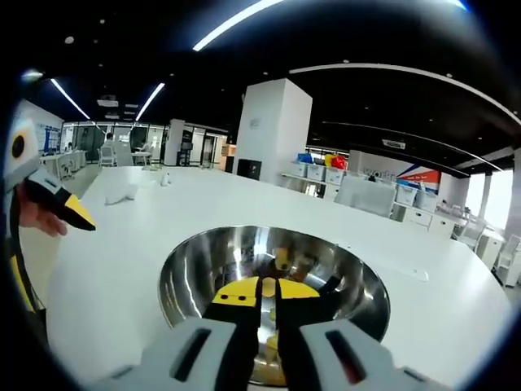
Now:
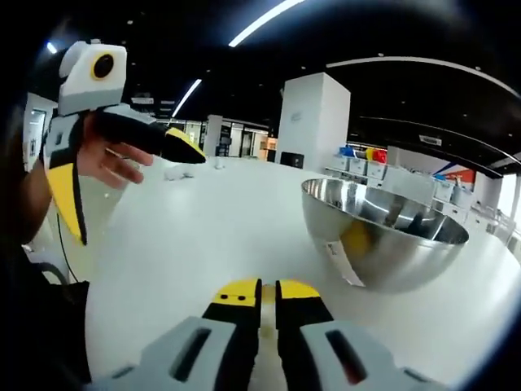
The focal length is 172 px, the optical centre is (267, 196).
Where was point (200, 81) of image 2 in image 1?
[163, 85]
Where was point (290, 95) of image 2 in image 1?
[250, 101]
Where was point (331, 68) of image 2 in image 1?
[294, 74]
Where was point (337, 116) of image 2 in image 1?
[297, 122]
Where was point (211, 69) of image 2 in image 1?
[174, 73]
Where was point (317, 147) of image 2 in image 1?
[275, 154]
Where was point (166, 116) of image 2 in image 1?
[130, 120]
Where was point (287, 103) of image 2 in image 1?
[247, 109]
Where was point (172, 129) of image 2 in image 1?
[70, 196]
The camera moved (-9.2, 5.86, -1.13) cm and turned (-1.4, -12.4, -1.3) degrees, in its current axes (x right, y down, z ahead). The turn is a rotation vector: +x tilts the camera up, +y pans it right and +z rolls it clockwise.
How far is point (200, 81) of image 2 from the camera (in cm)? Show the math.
Match in image 1: (163, 85)
Lens distortion: too large to triangulate
Depth by eye ≈ 351.1 cm
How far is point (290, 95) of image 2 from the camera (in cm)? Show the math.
Match in image 1: (250, 101)
Lens distortion: too large to triangulate
Depth by eye ≈ 315.0 cm
